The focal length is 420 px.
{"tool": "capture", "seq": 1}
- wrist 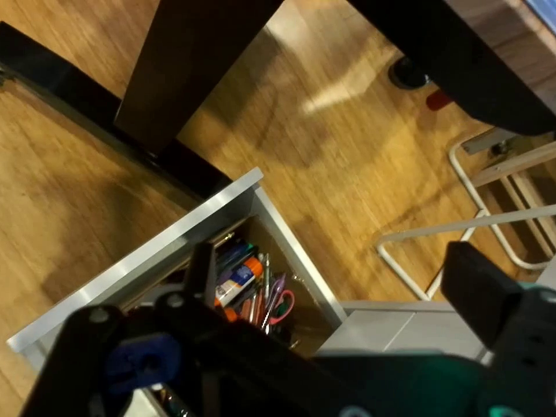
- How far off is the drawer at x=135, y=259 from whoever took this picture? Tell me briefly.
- Roughly 45.3 centimeters.
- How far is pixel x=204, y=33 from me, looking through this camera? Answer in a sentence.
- I'd estimate 43.8 centimeters.
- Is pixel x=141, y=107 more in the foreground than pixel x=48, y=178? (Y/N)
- Y
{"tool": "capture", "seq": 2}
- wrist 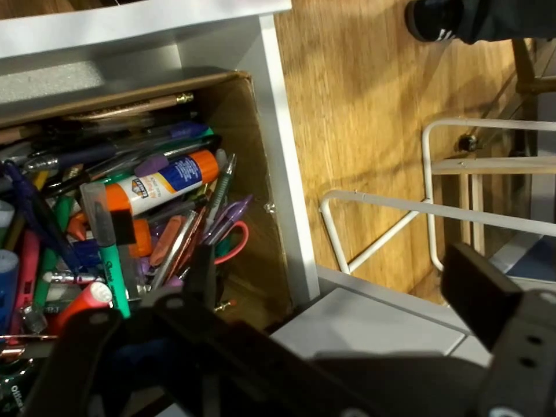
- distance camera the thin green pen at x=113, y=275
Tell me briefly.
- Looks like 26.9 centimeters.
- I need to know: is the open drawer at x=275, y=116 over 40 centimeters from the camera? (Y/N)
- N
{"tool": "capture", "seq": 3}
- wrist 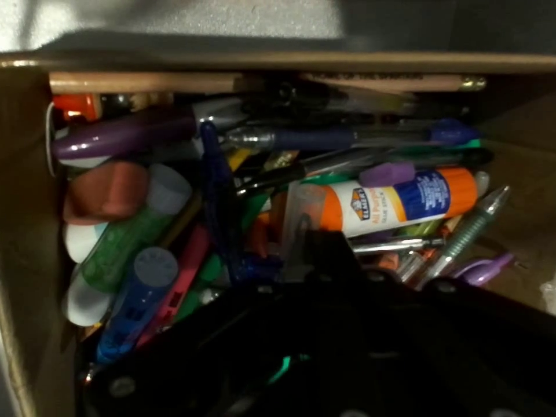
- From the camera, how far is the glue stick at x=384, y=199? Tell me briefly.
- About 20.0 centimeters from the camera.
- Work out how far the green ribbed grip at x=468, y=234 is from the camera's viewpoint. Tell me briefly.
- Maybe 22.4 centimeters.
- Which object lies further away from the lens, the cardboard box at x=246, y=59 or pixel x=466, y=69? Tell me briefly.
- Probably pixel x=466, y=69.
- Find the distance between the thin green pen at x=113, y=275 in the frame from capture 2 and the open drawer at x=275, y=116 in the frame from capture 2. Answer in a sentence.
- I get 15.6 centimeters.
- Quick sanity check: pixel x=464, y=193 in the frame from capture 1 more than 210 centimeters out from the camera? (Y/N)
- N
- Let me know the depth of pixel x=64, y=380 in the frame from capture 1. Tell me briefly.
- Looks like 8.4 centimeters.
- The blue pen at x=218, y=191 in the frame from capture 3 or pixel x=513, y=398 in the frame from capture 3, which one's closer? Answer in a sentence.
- It looks like pixel x=513, y=398 in the frame from capture 3 is nearer.
